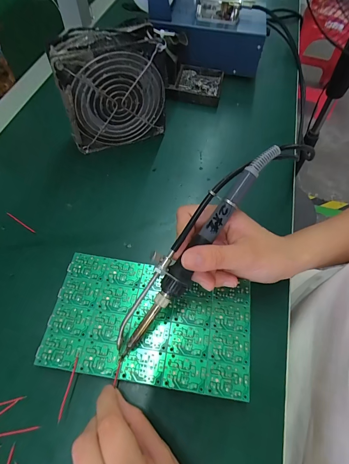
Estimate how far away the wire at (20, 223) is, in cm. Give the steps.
Opposite edges: (6, 212), (35, 233)
Real size across the view ≈ 3.9 cm
Size in pixels = √((35 - 6)² + (233 - 212)²) = 36 px
Focal length ≈ 280 px
Depth = focal length · real size / size in pixels = 280 · 3.9 / 36 = 30.3 cm
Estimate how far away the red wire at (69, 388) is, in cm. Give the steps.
Opposite edges: (78, 354), (57, 423)
Real size across the view ≈ 5.7 cm
Size in pixels = √((78 - 57)² + (423 - 354)²) = 72 px
Depth = focal length · real size / size in pixels = 280 · 5.7 / 72 = 22.2 cm
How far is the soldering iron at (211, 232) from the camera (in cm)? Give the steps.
Opposite edges: (306, 145), (116, 346)
Real size across the view ≈ 22.3 cm
Size in pixels = √((306 - 116)² + (346 - 145)²) = 277 px
Depth = focal length · real size / size in pixels = 280 · 22.3 / 277 = 22.5 cm
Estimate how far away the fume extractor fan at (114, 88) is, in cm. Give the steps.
Opposite edges: (93, 27), (93, 152)
Real size across the view ≈ 15.2 cm
Size in pixels = 152 - 27 = 125 px
Depth = focal length · real size / size in pixels = 280 · 15.2 / 125 = 34.0 cm
